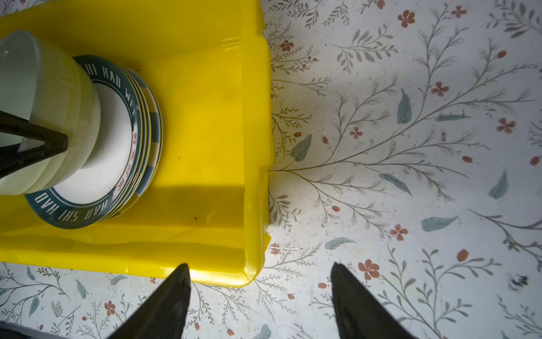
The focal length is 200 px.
What's the distance from my viewpoint to the surface at column 441, row 234? Use inches. Number only.
Answer: 7.9
Is the surface at column 150, row 179 more in the foreground than the surface at column 432, row 292? Reply YES or NO.
Answer: NO
Could you work out the distance between the surface at column 210, row 227 and the surface at column 432, row 292? Use inches. Number only.
Answer: 9.3
What's the camera's distance to the surface at column 428, row 243? Use inches. Number only.
Answer: 7.9
How far into the scene is the surface at column 210, row 227, counting from the camera? Use inches. Number only.
Answer: 9.4
